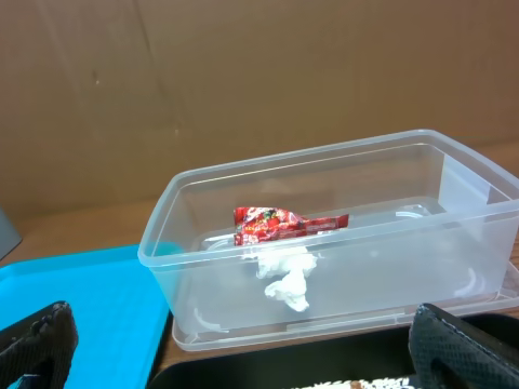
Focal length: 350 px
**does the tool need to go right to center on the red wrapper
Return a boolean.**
true

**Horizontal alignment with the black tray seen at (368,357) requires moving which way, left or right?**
right

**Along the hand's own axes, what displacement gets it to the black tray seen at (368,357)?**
right by 91mm; down by 141mm; forward by 109mm

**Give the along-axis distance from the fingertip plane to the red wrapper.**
approx. 288mm

